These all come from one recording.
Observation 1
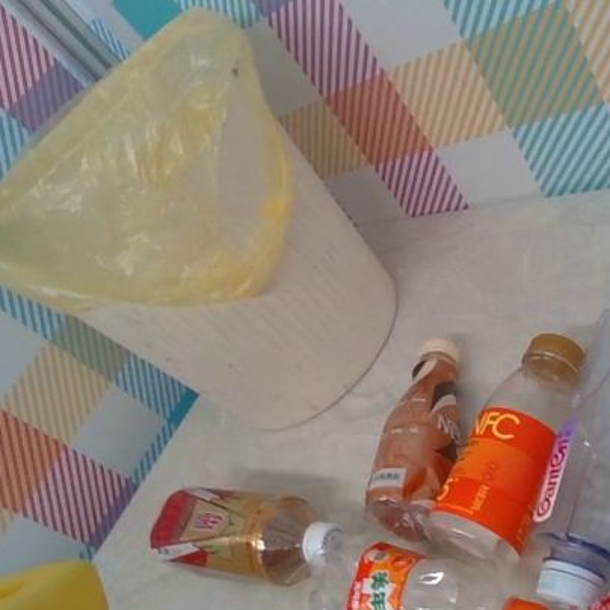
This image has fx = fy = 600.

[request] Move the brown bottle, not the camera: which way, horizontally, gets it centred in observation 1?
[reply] left
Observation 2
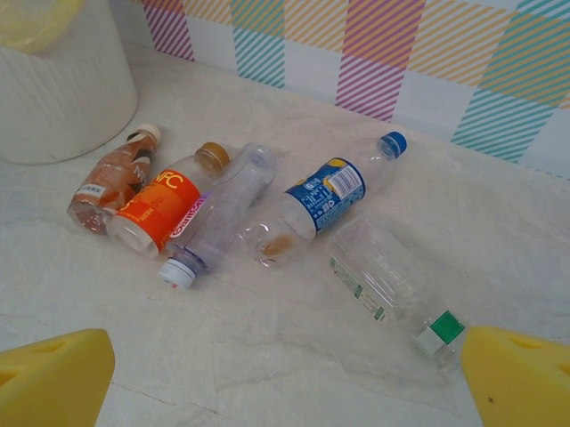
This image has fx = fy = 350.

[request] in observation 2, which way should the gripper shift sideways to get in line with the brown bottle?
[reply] left
